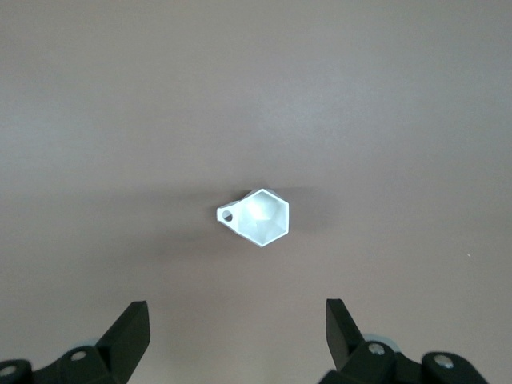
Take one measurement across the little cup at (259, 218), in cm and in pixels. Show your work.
Physical size ≈ 9.5 cm
Endpoints: (232, 231), (288, 205)
Size in pixels = sqrt((288 - 232)^2 + (231 - 205)^2) = 62 px
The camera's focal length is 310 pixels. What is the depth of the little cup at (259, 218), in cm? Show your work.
Distance = focal length * physical size / size in pixels = 310 * 9.5 / 62 = 47.5 cm
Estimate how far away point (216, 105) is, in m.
0.526
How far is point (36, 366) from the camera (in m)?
0.610
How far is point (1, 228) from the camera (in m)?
0.570
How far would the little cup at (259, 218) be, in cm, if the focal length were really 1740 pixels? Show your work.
Distance = focal length * physical size / size in pixels = 1740 * 9.5 / 62 = 266.6 cm
